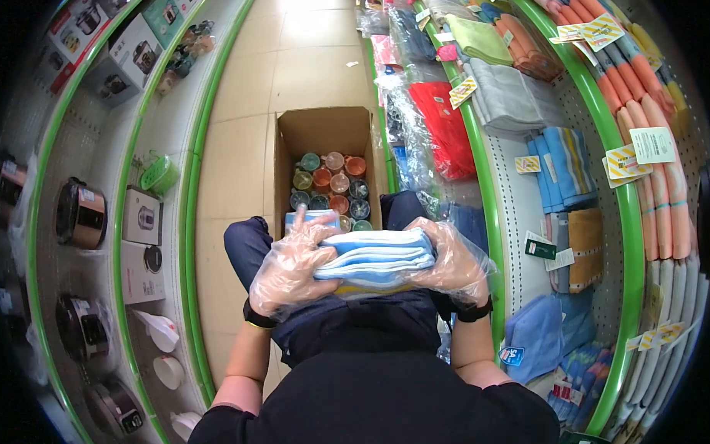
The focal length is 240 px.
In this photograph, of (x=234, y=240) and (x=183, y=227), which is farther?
(x=183, y=227)

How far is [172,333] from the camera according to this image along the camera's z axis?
0.661m

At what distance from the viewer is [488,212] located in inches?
17.97

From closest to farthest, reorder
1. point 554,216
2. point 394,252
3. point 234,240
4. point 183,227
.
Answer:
point 394,252 < point 554,216 < point 234,240 < point 183,227

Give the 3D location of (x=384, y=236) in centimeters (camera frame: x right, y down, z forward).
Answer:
(3.6, 1.8, 29.2)

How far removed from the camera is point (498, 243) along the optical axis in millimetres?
436

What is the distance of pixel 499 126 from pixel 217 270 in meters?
1.257

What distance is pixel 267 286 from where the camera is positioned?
298 millimetres

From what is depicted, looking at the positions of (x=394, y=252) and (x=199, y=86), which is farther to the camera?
(x=199, y=86)

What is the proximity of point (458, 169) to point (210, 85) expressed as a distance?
1391 mm

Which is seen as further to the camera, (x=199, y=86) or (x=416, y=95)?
(x=199, y=86)

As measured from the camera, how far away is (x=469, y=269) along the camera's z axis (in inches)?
10.97

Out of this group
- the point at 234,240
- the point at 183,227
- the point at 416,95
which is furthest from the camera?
the point at 183,227

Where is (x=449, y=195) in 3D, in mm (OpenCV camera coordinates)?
(310, -86, 732)

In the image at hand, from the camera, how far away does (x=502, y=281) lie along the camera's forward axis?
42.1cm

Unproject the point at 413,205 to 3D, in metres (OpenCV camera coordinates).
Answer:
(0.164, -0.045, 0.655)

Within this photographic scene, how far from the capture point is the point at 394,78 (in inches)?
30.33

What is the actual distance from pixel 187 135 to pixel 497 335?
147.0cm

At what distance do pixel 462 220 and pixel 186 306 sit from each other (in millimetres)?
1188

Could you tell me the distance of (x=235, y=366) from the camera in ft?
0.978

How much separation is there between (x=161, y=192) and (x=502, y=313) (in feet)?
4.502

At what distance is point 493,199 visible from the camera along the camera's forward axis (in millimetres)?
449

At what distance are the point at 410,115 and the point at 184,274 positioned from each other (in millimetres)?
1161
